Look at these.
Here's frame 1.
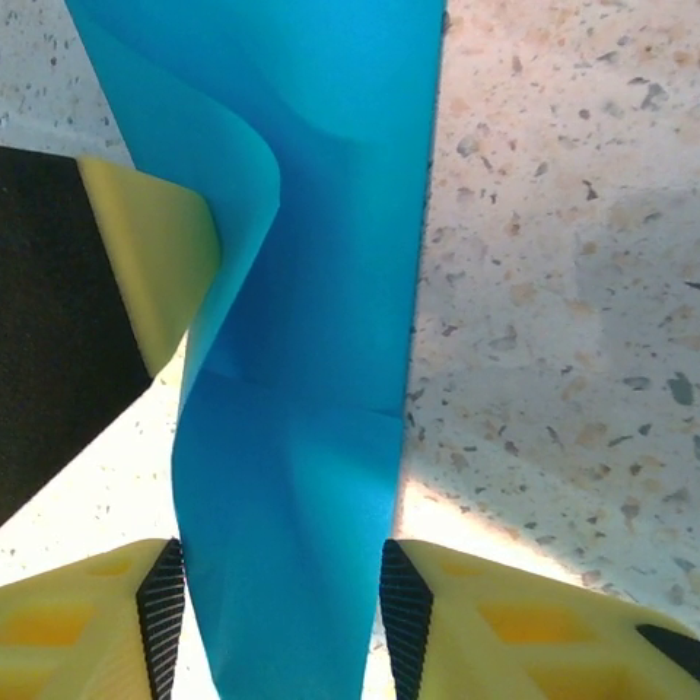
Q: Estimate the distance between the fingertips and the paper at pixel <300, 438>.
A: 3.6 centimeters.
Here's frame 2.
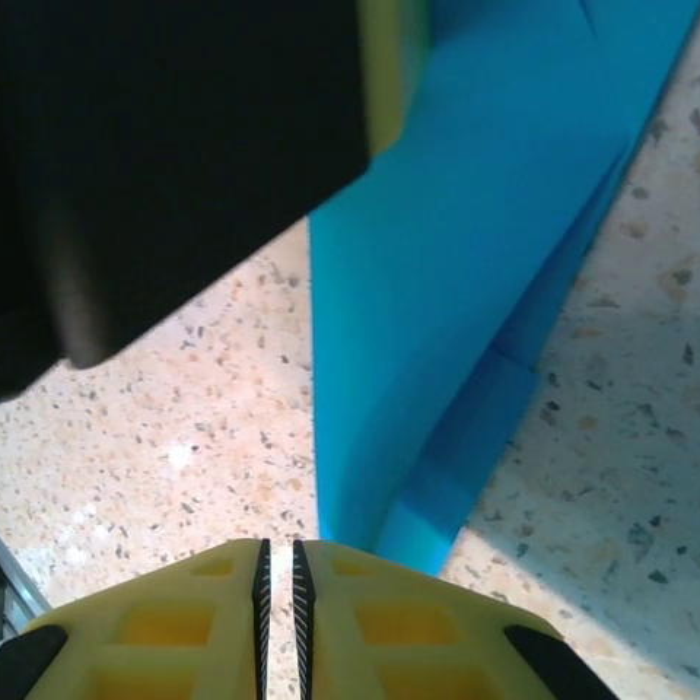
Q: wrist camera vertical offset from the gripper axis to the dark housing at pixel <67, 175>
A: Up: 6.5 centimeters.
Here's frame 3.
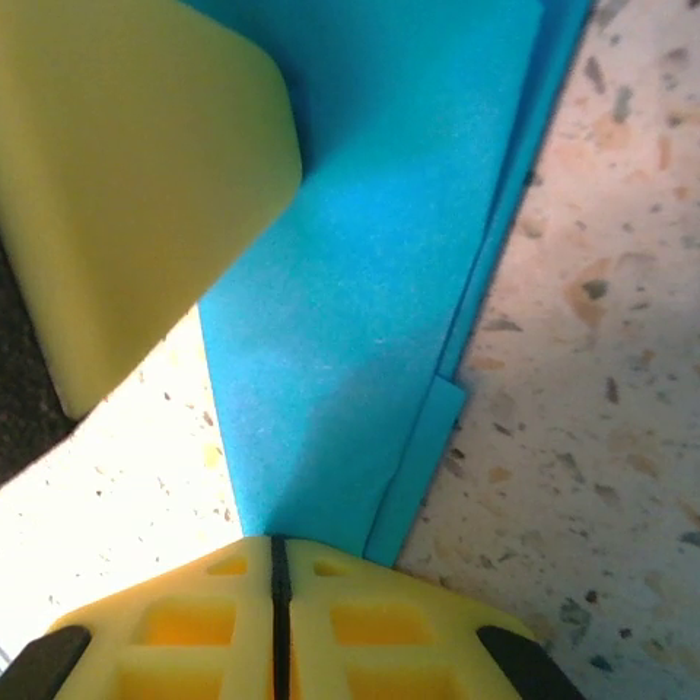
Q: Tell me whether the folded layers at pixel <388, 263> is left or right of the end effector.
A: Right.
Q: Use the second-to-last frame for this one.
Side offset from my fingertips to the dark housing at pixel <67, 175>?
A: Left: 1.8 centimeters.
